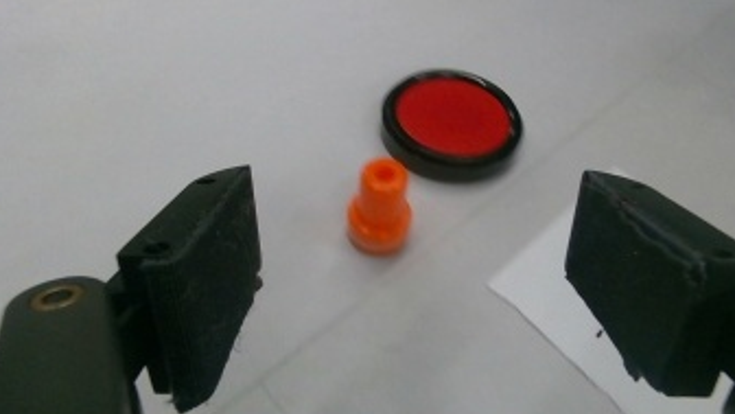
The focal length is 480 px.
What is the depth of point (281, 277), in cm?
18.5
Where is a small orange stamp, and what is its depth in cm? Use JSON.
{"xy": [379, 207], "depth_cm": 18.1}
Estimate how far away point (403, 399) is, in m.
0.162
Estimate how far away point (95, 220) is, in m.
0.191
